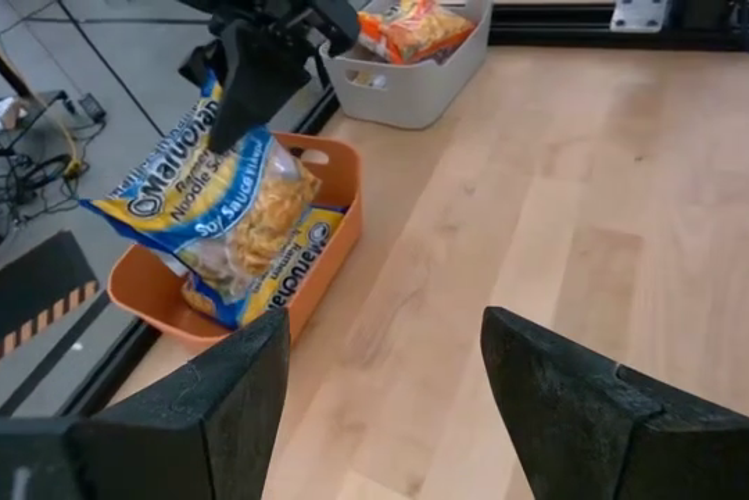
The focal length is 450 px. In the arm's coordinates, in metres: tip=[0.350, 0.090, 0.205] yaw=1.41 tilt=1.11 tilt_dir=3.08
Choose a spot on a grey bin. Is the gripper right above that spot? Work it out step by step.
Grey bin: pixel (405, 102)
Where the gripper would land: below the image
Offset right in the image ≈ 0.019 m
Offset up in the image ≈ 0.381 m
Image right, in the arm's axes = (cos(yaw), sin(yaw)) = (cos(1.41), sin(1.41)) = (0.160, 0.987)
Image up, in the arm's axes = (-sin(yaw), cos(yaw)) = (-0.987, 0.160)
Move = offset right × image right + offset up × image up = 0.019 × (0.160, 0.987) + 0.381 × (-0.987, 0.160) = (-0.373, 0.080) m
Target = tip + move = (0.350, 0.090) + (-0.373, 0.080) = (-0.023, 0.170) m
Distance to move = √((-0.373)² + 0.080²) = 0.381 m
Lined up (within 0.02 m)? 0.381 ≥ 0.02, so no
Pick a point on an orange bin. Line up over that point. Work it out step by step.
Orange bin: pixel (143, 284)
Where the gripper would land: below the image
Offset right in the image ≈ -0.208 m
Offset up in the image ≈ 0.166 m
Image right, in the arm's axes = (cos(yaw), sin(yaw)) = (cos(1.41), sin(1.41)) = (0.160, 0.987)
Image up, in the arm's axes = (-sin(yaw), cos(yaw)) = (-0.987, 0.160)
Move = offset right × image right + offset up × image up = -0.208 × (0.160, 0.987) + 0.166 × (-0.987, 0.160) = (-0.197, -0.179) m
Target = tip + move = (0.350, 0.090) + (-0.197, -0.179) = (0.153, -0.089) m
Distance to move = √((-0.197)² + (-0.179)²) = 0.266 m
Lined up before moving (within 0.02 m)? 0.266 ≥ 0.02, so no
